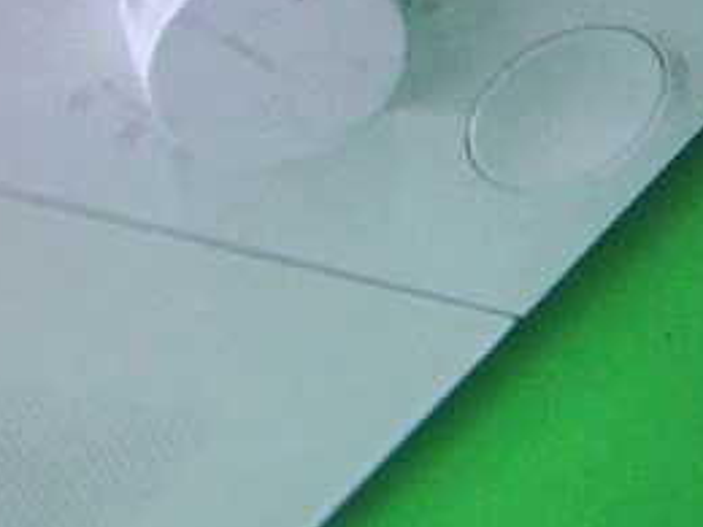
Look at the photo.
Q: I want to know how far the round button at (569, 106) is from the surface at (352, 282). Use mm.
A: 51 mm
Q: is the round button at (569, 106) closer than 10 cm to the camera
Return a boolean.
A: false
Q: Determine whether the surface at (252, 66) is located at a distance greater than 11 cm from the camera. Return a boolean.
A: true
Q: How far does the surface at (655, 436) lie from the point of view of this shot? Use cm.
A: 24.8 cm
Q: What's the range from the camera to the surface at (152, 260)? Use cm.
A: 23.1 cm
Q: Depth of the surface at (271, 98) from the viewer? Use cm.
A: 18.8 cm
